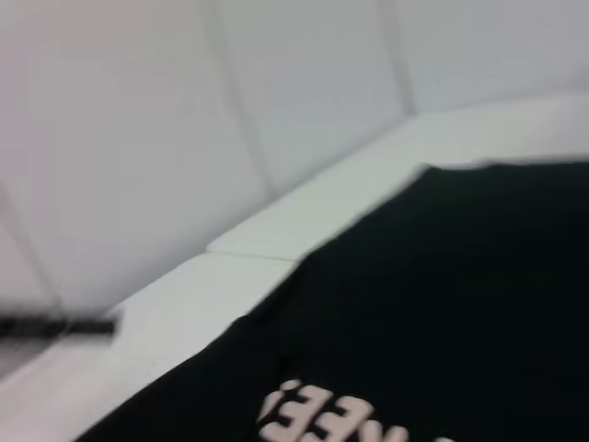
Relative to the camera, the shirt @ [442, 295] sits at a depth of 20.1 inches.
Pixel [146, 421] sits 18.8 inches from the camera.
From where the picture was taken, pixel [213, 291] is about 28.4 inches away.
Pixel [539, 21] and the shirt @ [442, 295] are 26.3 inches apart.
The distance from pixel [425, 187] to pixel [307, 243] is 7.5 inches.
